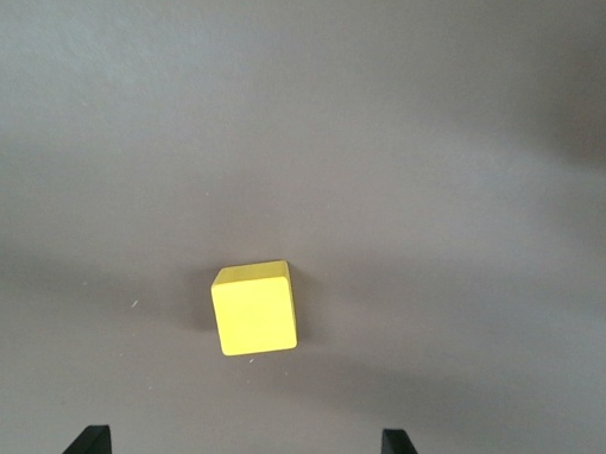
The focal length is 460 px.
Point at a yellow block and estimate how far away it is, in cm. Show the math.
Pixel: (252, 301)
Edges: (248, 265), (259, 352)
Size in pixels = sqrt((259 - 248)**2 + (352 - 265)**2) = 88 px
Real size ~ 6.0 cm
Depth = focal length * real size / size in pixels = 460 * 6.0 / 88 = 31.4 cm
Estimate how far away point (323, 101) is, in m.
0.309
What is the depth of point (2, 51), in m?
0.303
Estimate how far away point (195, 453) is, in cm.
37.8
